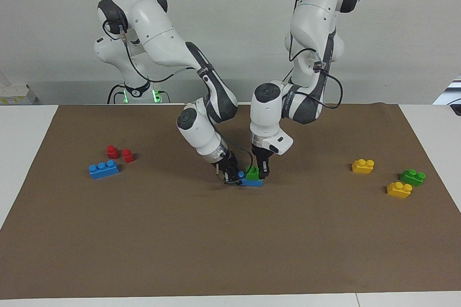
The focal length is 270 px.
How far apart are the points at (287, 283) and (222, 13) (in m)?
1.425
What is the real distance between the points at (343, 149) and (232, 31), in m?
0.999
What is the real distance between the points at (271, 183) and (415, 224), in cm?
50.4
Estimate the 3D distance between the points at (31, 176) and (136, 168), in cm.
38.2
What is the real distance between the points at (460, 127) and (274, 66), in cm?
107.9
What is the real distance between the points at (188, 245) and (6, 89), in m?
1.856
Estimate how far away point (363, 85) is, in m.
2.022
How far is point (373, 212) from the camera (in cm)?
94.3
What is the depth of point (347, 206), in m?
0.950
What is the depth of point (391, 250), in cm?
86.8
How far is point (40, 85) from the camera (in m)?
1.869
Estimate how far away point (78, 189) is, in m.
0.975
